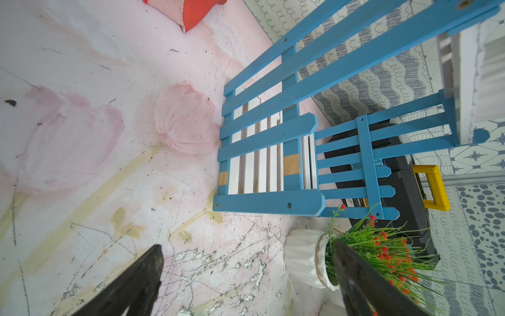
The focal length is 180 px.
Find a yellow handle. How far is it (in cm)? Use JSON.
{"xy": [439, 204], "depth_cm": 46.9}
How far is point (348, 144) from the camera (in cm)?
42.0
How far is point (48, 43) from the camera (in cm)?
18.0
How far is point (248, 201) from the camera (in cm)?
21.2
